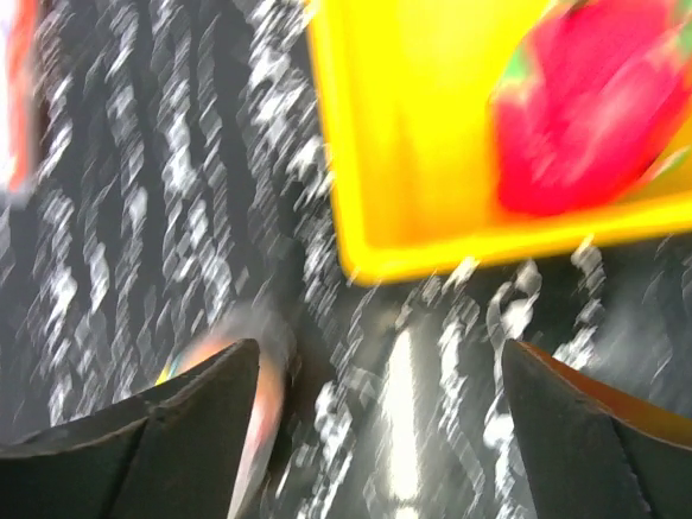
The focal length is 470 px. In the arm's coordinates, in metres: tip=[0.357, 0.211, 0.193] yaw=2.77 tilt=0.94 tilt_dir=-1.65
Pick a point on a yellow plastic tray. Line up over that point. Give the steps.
Yellow plastic tray: pixel (407, 70)
Spot straight below the gripper: (481, 322)
Gap right in the image: about -0.047 m
Gap up in the image: about 0.177 m
Image right, in the arm's axes = (cos(yaw), sin(yaw)) = (cos(2.77), sin(2.77)) = (-0.932, 0.363)
Image up, in the arm's axes = (-sin(yaw), cos(yaw)) = (-0.363, -0.932)
Move = gap right * image right + gap up * image up = -0.047 * (-0.932, 0.363) + 0.177 * (-0.363, -0.932) = (-0.020, -0.182) m
New position = tip + move = (0.357, 0.211) + (-0.020, -0.182) = (0.337, 0.029) m
Length of the move = sqrt((-0.020)^2 + (-0.182)^2) = 0.183 m
Already lined up (within 0.02 m)? 0.183 >= 0.02, so no
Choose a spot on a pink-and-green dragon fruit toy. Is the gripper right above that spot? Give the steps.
Pink-and-green dragon fruit toy: pixel (597, 89)
Spot straight below the gripper: (481, 322)
Gap right in the image: about 0.071 m
Gap up in the image: about 0.108 m
Image right, in the arm's axes = (cos(yaw), sin(yaw)) = (cos(2.77), sin(2.77)) = (-0.932, 0.363)
Image up, in the arm's axes = (-sin(yaw), cos(yaw)) = (-0.363, -0.932)
Move = gap right * image right + gap up * image up = 0.071 * (-0.932, 0.363) + 0.108 * (-0.363, -0.932) = (-0.105, -0.075) m
New position = tip + move = (0.357, 0.211) + (-0.105, -0.075) = (0.252, 0.136) m
Length of the move = sqrt((-0.105)^2 + (-0.075)^2) = 0.129 m
Lined up (within 0.02 m)? 0.129 >= 0.02, so no
